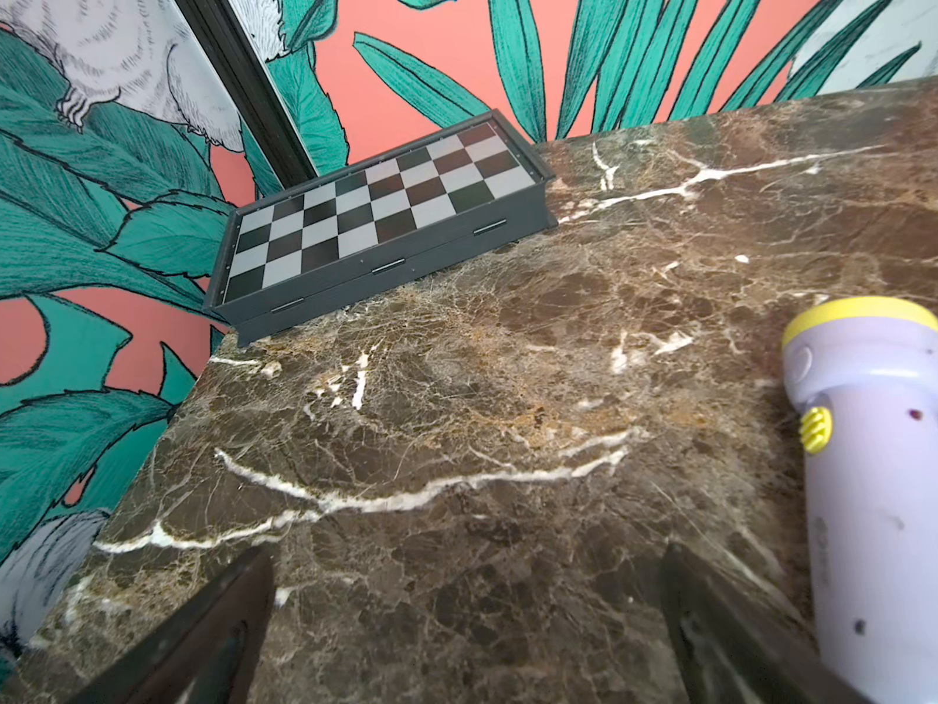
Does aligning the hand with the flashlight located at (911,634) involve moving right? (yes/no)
Yes.

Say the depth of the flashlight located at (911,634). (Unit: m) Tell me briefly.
The flashlight located at (911,634) sits 0.102m from the camera.

